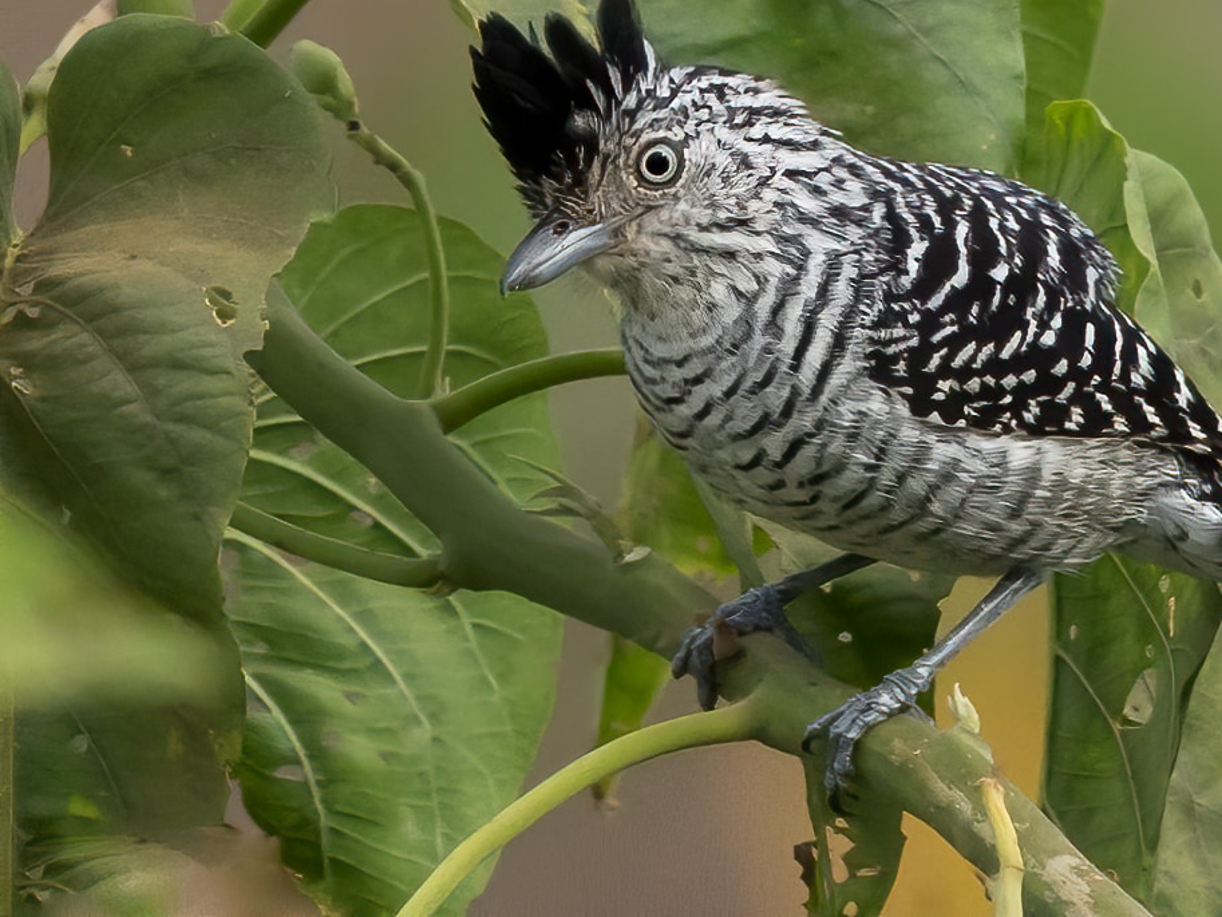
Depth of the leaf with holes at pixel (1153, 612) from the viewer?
29.9 cm
